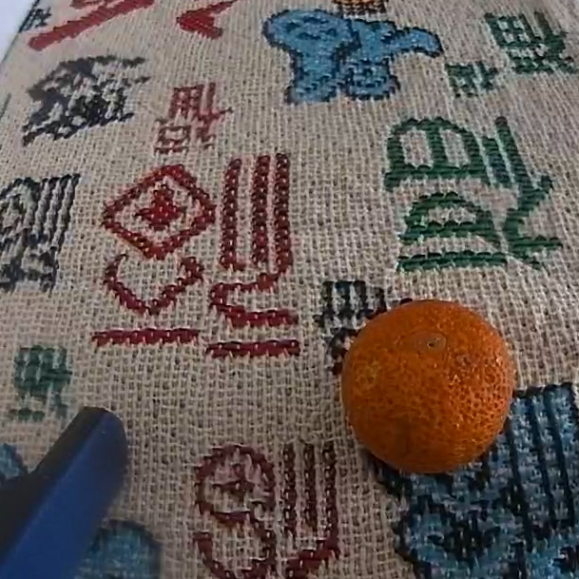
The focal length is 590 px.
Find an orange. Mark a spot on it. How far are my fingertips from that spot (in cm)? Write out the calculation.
Where the fingertips would meet: pixel (356, 404), depth ≈ 13.1 cm
Orange: pixel (427, 385), depth ≈ 9.8 cm
Forward = object depth - fingertip depth = 9.8 - 13.1 = -3.3 cm
Right of the fingertips ≈ 1.2 cm
Down from the fingertips ≈ -1.2 cm
Total distance = sqrt(forward^2 + right^2 + down^2) = sqrt((-3.3)^2 + 1.2^2 + (-1.2)^2) = 3.7 cm
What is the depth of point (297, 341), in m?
0.129
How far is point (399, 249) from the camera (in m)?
0.144
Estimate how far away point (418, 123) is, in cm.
17.1
